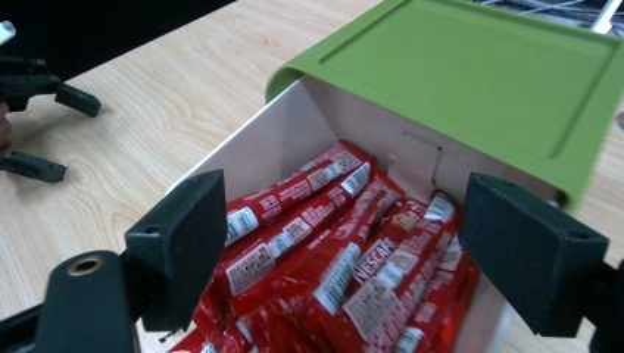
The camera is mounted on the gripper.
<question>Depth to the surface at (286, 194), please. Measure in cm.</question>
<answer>Roughly 17.9 cm.</answer>
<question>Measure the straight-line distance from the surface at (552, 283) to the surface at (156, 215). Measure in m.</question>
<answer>Close to 0.085 m.</answer>
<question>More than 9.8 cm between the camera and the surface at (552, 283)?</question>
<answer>no</answer>
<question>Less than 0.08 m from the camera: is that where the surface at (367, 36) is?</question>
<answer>no</answer>
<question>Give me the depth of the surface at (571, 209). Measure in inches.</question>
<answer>Maybe 4.2 in.</answer>
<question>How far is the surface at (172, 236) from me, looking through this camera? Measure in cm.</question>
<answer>6.5 cm from the camera.</answer>
